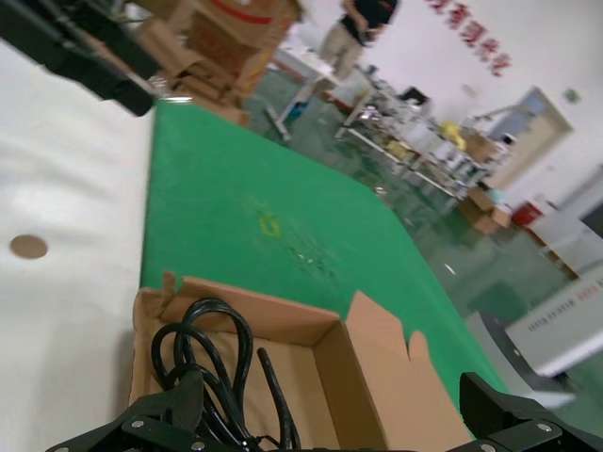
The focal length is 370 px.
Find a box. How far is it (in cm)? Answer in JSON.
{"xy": [486, 217], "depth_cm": 508.6}
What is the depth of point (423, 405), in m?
0.441
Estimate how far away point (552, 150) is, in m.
5.687
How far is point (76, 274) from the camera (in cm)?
31.2
